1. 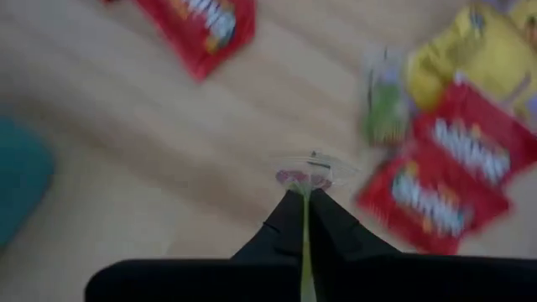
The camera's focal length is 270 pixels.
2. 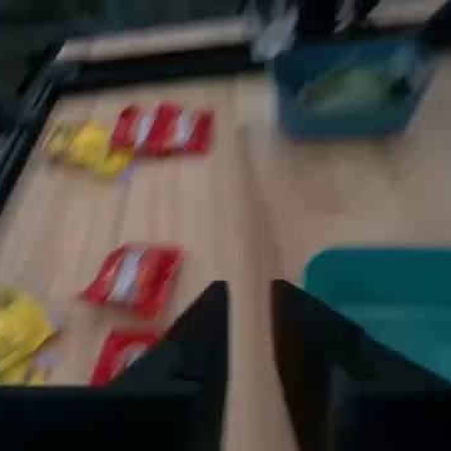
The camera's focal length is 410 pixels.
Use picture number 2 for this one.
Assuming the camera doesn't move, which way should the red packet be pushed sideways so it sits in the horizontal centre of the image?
Right.
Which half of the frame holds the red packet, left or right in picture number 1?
Right.
